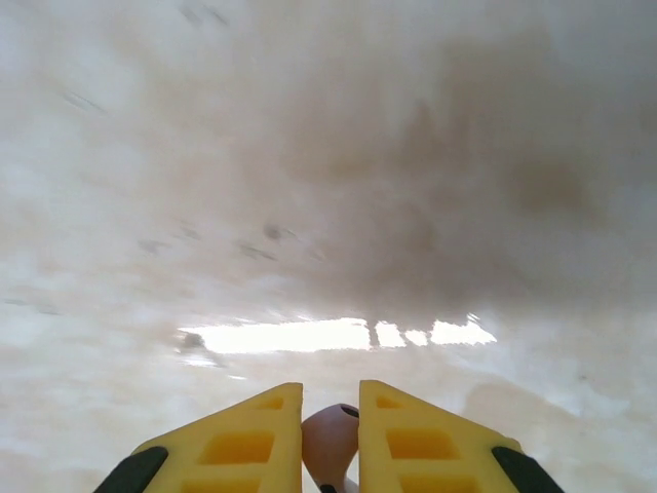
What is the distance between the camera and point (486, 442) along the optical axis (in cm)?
6.5

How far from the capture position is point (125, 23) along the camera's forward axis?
12.7 cm

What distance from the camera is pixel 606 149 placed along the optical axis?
113mm

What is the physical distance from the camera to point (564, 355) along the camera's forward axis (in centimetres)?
12.9

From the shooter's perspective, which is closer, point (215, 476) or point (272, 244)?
point (215, 476)

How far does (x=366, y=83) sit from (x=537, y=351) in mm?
100

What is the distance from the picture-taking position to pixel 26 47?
0.441 feet

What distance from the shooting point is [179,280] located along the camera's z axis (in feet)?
0.48

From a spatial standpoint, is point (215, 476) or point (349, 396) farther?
point (349, 396)

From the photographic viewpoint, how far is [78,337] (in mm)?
158

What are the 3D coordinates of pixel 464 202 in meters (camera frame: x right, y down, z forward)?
(0.041, -0.015, 0.123)

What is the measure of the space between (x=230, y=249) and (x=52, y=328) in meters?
0.09

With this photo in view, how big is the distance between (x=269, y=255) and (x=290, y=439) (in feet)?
0.25

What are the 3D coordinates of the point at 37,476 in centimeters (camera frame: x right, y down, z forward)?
(-13.0, 10.0, 17.8)

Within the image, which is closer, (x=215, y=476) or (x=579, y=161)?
(x=215, y=476)

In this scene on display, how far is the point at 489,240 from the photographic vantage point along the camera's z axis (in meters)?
0.12

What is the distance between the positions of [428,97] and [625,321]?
92mm

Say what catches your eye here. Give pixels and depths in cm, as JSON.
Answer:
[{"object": "pale pink earbud", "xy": [331, 443], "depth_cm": 9.0}]
